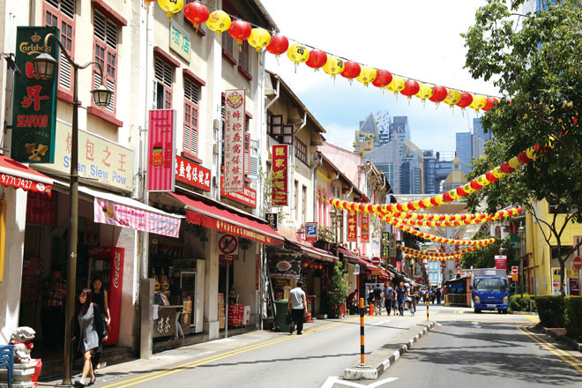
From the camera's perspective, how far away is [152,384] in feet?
34.2

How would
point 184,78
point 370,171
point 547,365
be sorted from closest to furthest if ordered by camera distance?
1. point 547,365
2. point 184,78
3. point 370,171

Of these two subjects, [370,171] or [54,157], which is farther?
[370,171]

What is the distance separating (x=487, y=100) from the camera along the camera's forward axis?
665 inches

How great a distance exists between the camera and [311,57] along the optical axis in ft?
47.1

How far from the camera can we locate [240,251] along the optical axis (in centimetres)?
2284

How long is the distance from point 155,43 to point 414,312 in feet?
90.4

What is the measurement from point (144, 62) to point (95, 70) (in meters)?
1.76

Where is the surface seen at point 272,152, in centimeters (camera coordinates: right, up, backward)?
(-77, 171, -2612)

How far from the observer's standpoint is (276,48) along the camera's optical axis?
13.9 metres

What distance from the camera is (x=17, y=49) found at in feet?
34.6

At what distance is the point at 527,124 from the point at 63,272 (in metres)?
11.2

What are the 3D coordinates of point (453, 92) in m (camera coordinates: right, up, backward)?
(4.24, 2.66, -16.70)

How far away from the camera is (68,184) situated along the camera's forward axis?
1158 centimetres

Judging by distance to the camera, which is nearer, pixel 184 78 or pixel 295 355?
pixel 295 355

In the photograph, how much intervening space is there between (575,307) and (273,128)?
14.1 m

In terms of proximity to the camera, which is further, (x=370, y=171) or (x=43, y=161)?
(x=370, y=171)

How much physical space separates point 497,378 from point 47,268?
383 inches

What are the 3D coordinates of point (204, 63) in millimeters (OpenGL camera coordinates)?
(-2617, 3945, -19297)

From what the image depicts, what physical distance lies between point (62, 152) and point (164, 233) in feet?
8.83

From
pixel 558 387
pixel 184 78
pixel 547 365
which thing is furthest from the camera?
pixel 184 78

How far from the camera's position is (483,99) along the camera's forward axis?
1688cm

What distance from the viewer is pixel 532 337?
21.1 meters
